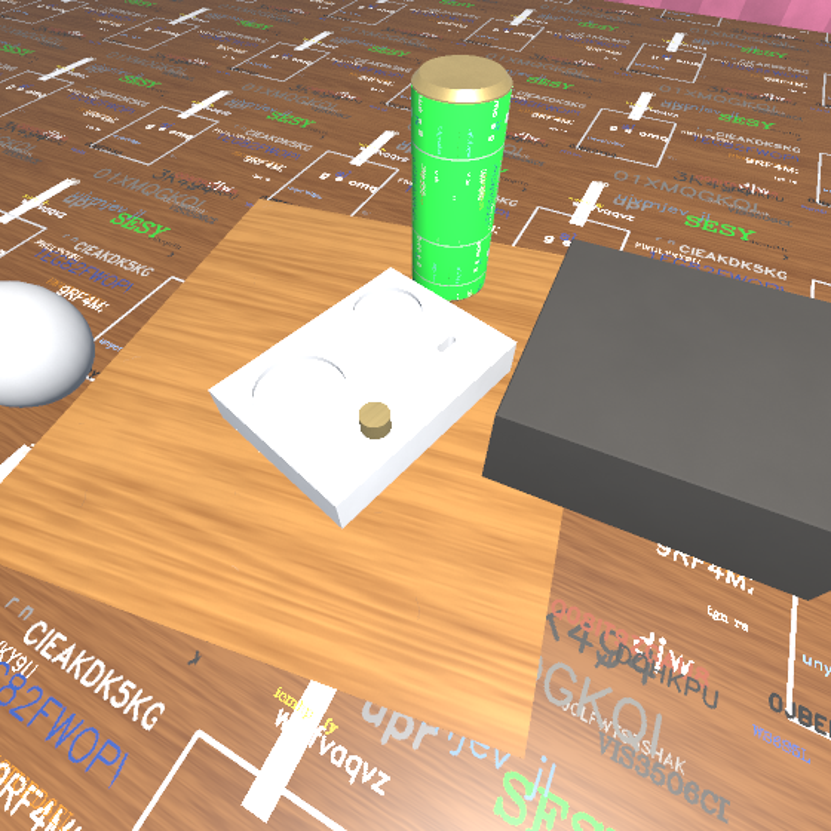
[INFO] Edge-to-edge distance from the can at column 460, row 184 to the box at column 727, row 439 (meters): 0.051
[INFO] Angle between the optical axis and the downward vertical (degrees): 36
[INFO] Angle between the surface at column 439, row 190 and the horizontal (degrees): 90
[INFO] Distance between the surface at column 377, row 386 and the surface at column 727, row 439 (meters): 0.168
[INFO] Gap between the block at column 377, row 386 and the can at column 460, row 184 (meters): 0.013
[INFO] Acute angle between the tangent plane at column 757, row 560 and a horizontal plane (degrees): 90
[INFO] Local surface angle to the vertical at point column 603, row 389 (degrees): 90
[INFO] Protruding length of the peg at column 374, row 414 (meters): 0.011
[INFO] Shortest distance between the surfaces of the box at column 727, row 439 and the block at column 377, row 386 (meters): 0.009
